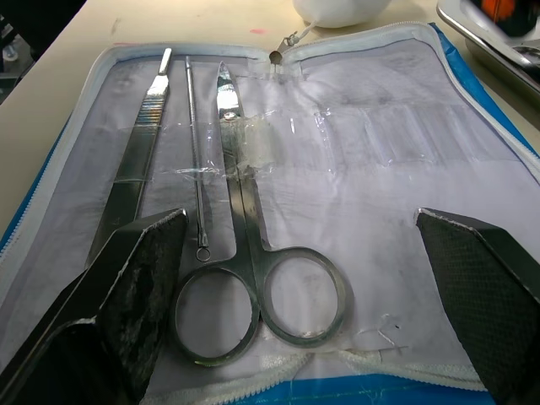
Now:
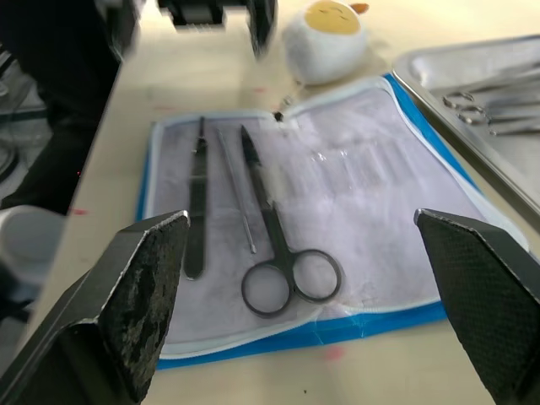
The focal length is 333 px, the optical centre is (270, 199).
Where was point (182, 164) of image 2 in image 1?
[128, 108]
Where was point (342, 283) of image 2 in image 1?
[347, 311]
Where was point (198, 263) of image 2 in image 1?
hidden
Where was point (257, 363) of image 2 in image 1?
out of view
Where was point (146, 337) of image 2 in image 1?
on the gripper
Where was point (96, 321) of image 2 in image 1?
on the gripper
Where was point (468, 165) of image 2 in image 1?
out of view
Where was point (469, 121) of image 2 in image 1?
out of view
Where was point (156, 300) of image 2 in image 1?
on the gripper
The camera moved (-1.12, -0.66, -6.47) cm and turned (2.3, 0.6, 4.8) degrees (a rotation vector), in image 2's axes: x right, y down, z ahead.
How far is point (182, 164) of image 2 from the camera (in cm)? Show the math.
Match in image 1: (128, 108)
Lens distortion: small
Corrected for the turn = (128, 108) rotated by (-2.3, -0.6, -4.8) degrees = (119, 134)
Disparity in x = 119 - 182 = -63 px
Pixels from centre = 119 - 270 = -151 px
Depth = (focal length · move right - pixels from centre · move ahead) / disparity = (333 · (-1.12) - (-151) · (-6.47)) / (-63) = (-372.96 - 976.97) / (-63) = -1349.93 / (-63) = 21.4 cm
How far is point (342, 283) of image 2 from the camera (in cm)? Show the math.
Match in image 1: (347, 311)
Lens distortion: small
Corrected for the turn = (347, 311) rotated by (-2.3, -0.6, -4.8) degrees = (354, 319)
Disparity in y = 319 - 283 = 36 px
Pixels from centre = 319 - 199 = 120 px
Depth = (focal length · move down - pixels from centre · move ahead) / disparity = (333 · (-0.66) - 120 · (-6.47)) / 36 = (-219.78 - (-776.4)) / 36 = 556.62 / 36 = 15.5 cm
